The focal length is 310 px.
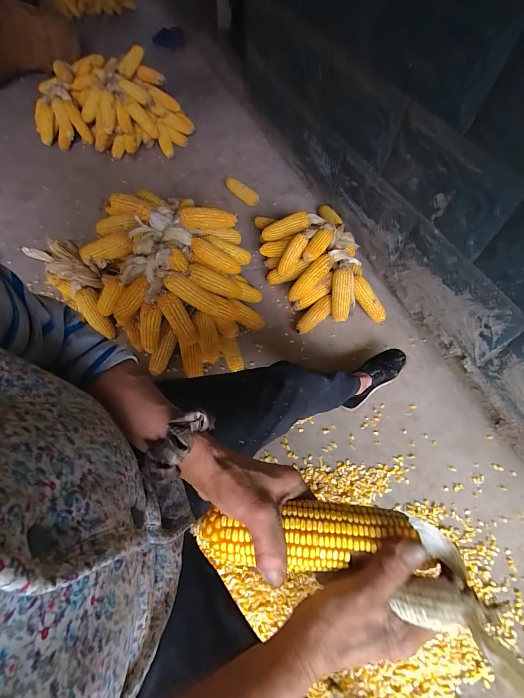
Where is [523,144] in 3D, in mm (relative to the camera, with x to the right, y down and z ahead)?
(503, -392, 601)

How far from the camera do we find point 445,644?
2.128 ft

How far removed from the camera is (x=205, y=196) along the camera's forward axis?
4.685 ft

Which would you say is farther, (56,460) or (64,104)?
(64,104)

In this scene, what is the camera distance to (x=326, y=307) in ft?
3.50

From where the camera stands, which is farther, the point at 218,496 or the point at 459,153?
the point at 459,153

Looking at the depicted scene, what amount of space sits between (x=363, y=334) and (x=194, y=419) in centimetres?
86.3

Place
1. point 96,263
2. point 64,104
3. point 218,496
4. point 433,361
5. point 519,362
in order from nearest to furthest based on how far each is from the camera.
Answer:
point 218,496
point 519,362
point 96,263
point 433,361
point 64,104

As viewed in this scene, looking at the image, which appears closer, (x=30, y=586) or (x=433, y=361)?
(x=30, y=586)

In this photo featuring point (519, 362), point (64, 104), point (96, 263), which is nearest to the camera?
point (519, 362)

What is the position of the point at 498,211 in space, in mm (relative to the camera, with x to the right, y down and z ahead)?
(512, -297, 678)

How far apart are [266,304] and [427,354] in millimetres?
554

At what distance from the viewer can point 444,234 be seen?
2.705 ft

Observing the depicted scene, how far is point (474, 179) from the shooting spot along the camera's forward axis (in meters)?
0.70

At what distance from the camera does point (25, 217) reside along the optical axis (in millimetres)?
1320

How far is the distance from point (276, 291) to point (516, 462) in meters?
0.87

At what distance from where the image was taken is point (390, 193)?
3.150 ft

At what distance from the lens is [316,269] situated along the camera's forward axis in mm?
1036

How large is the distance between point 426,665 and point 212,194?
163.3cm

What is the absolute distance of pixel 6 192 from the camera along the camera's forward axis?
137.5cm

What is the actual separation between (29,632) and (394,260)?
1124mm

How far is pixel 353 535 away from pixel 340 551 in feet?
0.05

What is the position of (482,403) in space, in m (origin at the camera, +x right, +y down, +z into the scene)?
(0.644, 0.160, 0.915)
